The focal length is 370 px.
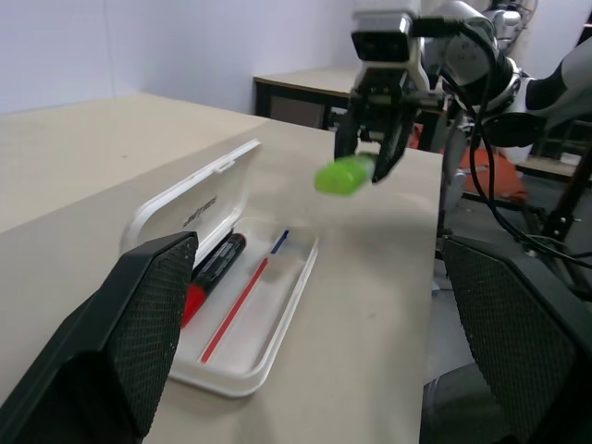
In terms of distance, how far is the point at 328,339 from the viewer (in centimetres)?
26.0

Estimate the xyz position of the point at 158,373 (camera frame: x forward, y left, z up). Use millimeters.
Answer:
(75, 28, -31)

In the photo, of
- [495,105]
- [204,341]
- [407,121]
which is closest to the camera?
[204,341]

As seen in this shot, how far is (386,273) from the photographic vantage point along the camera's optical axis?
1.131ft

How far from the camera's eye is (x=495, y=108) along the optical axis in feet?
1.28

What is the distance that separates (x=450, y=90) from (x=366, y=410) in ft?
1.08

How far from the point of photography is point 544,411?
0.06m

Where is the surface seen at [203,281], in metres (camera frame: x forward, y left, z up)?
(0.277, 0.069, -0.044)

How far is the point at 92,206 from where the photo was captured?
387mm

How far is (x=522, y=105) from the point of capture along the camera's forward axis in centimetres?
39.0

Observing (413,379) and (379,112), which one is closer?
(413,379)

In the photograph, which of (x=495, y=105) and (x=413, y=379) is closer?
(x=413, y=379)

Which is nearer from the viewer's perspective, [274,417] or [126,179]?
[274,417]

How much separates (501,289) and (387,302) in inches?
9.48

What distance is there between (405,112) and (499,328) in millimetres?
259

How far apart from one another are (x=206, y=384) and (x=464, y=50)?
359 millimetres

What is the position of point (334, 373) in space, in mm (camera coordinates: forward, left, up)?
(235, -25, -96)

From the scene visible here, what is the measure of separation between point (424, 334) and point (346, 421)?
0.10 meters

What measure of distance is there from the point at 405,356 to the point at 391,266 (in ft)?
0.37

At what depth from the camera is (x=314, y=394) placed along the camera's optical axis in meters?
0.22

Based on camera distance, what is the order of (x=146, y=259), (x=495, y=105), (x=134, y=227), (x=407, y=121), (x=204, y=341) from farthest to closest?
(x=495, y=105), (x=407, y=121), (x=204, y=341), (x=134, y=227), (x=146, y=259)

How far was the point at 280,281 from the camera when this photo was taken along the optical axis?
1.012 ft

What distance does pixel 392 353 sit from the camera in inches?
10.13
